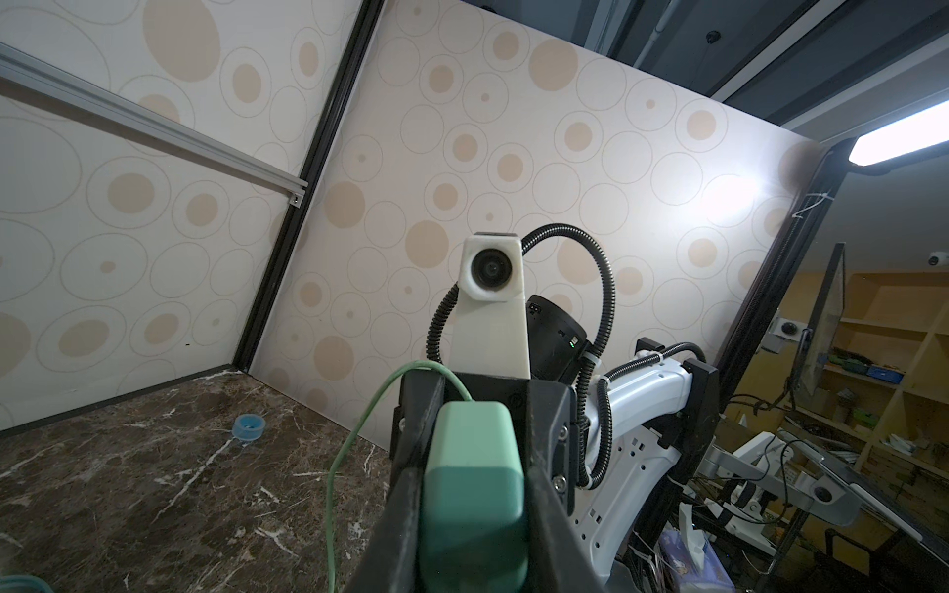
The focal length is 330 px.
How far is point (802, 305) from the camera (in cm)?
66.9
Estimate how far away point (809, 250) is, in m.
0.673
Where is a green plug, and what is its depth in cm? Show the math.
Pixel: (472, 546)
Edges: (422, 497), (524, 497)
Apparent size = 524 − 422 = 102 px
Actual size ≈ 2.5 cm
Distance = focal length × actual size / apparent size = 330 × 2.5 / 102 = 8.1 cm
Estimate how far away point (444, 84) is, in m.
0.765
